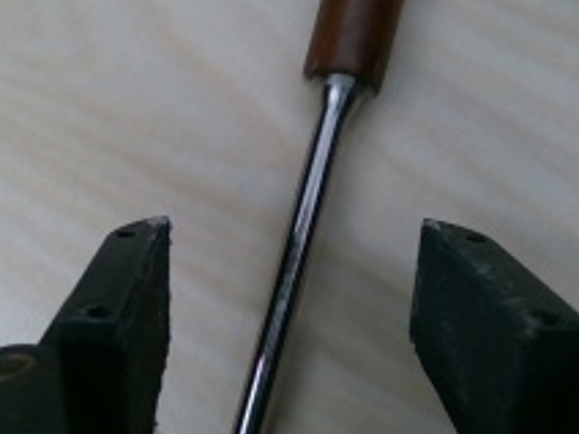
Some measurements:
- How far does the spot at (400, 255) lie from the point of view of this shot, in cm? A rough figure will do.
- 13 centimetres
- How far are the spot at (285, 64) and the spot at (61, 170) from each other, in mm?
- 61 millimetres
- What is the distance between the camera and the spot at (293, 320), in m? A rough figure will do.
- 0.13 metres
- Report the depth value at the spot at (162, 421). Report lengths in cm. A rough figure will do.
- 13 centimetres
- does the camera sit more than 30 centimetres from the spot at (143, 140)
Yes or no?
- no
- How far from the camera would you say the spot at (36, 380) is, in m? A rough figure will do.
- 0.06 metres
